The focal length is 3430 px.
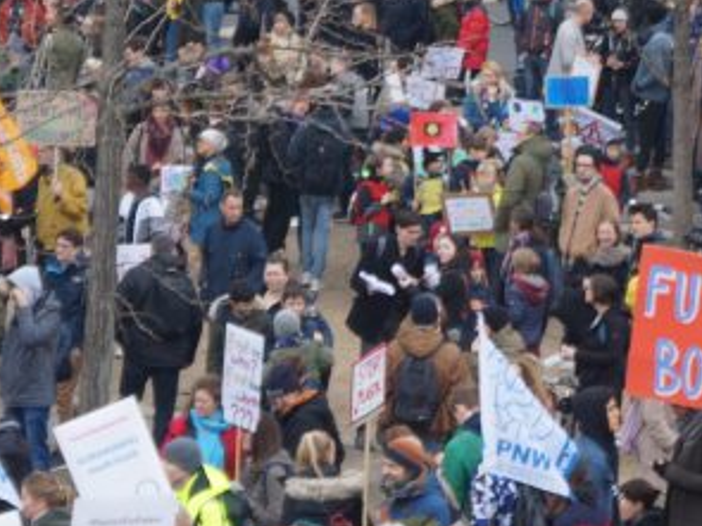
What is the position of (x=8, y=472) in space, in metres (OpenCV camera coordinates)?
(-1.70, 1.04, 17.01)

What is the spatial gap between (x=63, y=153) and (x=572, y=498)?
920 centimetres

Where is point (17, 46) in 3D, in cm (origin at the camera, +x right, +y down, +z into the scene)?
(-262, -170, 2692)

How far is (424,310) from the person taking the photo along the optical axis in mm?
18923

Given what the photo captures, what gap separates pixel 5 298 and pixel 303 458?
164 inches

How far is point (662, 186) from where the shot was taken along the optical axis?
28.0 meters

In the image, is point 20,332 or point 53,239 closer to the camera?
point 20,332

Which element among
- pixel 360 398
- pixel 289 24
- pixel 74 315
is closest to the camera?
pixel 360 398

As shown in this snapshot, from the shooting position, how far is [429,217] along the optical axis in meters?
23.7

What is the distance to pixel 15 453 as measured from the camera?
678 inches

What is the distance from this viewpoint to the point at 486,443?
1538 centimetres

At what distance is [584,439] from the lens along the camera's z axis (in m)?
16.3

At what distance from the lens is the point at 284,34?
942 inches

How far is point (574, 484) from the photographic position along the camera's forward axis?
15.4 metres

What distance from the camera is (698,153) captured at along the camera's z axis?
26127 mm

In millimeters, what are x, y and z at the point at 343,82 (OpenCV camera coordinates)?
(-48, -1203, 22859)

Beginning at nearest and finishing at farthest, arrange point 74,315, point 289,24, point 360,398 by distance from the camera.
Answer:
point 360,398
point 74,315
point 289,24

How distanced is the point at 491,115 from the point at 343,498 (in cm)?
1047

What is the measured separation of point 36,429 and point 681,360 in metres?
5.18

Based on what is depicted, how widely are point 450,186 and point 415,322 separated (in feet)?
17.2

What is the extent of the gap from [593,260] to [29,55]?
18.4 feet

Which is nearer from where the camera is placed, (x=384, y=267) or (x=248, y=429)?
(x=248, y=429)

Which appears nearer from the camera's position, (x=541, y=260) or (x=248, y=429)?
(x=248, y=429)
